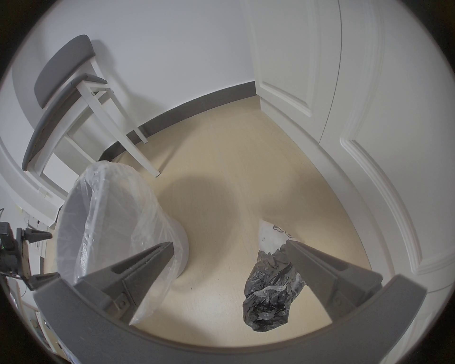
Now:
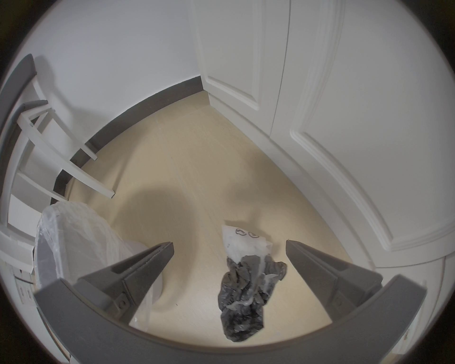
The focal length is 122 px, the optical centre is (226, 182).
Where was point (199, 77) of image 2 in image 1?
[253, 82]
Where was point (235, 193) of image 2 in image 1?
[278, 193]
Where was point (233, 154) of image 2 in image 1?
[280, 157]
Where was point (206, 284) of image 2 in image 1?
[228, 276]
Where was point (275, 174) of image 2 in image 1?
[319, 182]
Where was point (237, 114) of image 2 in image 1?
[287, 120]
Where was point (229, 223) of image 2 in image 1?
[267, 220]
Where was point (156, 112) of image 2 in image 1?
[209, 110]
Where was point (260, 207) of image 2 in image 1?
[299, 211]
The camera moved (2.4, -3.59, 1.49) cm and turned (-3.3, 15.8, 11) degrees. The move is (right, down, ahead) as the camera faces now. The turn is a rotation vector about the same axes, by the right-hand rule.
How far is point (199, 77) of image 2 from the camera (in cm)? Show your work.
Match in image 1: (253, 82)
Lens distortion: too large to triangulate
Depth by eye ≈ 55.8 cm
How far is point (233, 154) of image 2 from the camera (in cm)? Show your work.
Match in image 1: (280, 157)
Lens distortion: small
Corrected for the turn = (280, 157) rotated by (3.3, -15.8, -11) degrees = (238, 145)
Disparity in y = 145 - 154 = -9 px, too small to triangulate
Depth by eye ≈ 38.5 cm
